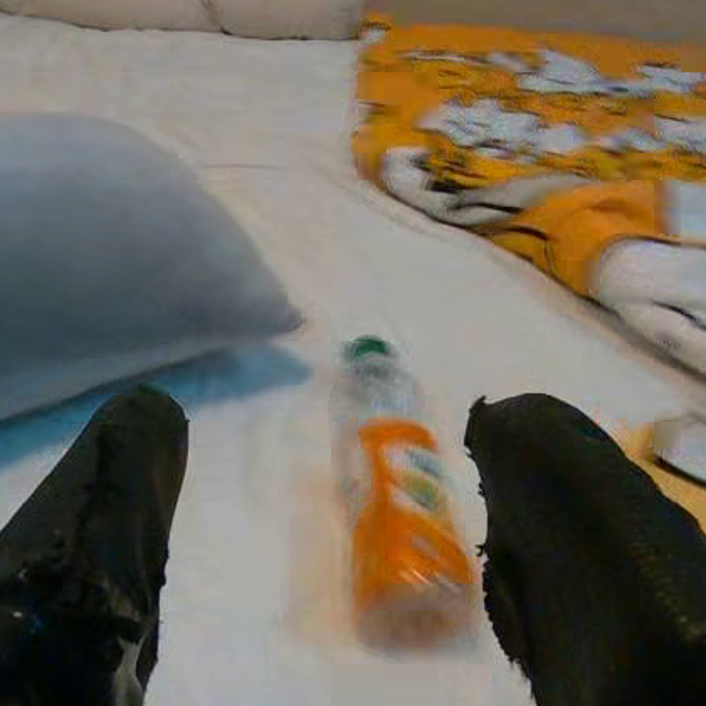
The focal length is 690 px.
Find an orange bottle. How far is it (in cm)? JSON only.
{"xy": [409, 560], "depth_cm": 28.8}
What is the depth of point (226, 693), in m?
0.296
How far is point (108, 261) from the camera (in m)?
0.350
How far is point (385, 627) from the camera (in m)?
0.316
